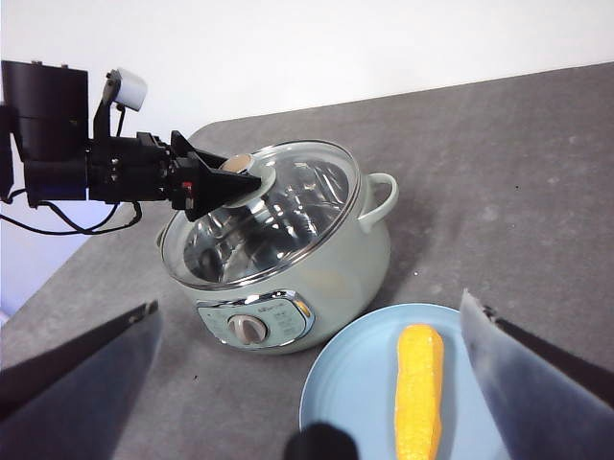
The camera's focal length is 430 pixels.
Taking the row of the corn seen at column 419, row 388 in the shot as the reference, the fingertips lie above it.
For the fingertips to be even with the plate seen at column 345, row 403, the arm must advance 21.1 cm.
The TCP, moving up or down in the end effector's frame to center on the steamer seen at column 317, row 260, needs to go 10.1 cm down.
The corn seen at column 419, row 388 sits 27.0 cm from the gripper's fingertips.
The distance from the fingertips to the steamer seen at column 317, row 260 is 26.9 cm.
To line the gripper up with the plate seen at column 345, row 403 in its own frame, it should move 3.0 cm to the right and 23.4 cm down.
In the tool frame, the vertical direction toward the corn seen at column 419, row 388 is down.
